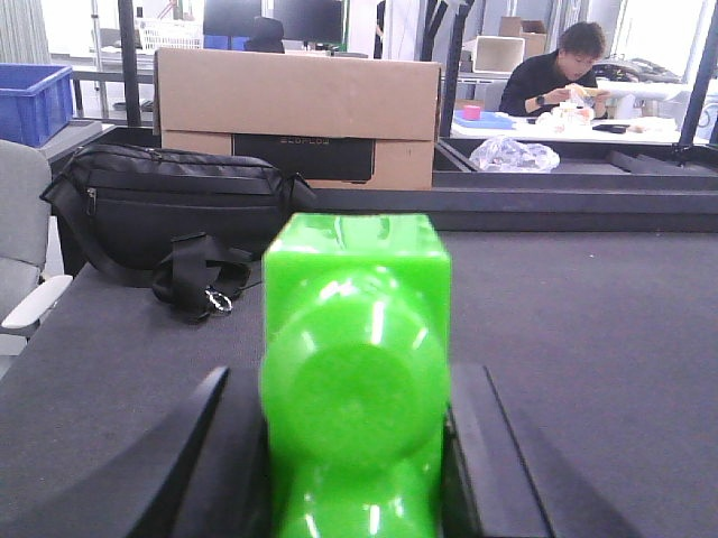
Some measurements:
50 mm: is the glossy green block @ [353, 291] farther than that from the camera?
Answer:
yes
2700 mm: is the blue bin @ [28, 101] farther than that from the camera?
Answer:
no
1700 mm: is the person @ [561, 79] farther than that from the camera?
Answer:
yes
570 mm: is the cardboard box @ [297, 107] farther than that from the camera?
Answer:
yes
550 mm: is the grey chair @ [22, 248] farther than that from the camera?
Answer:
yes
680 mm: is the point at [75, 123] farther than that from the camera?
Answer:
yes
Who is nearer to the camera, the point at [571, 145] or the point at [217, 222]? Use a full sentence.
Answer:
Of the point at [571, 145] and the point at [217, 222], nearest the camera position is the point at [217, 222].
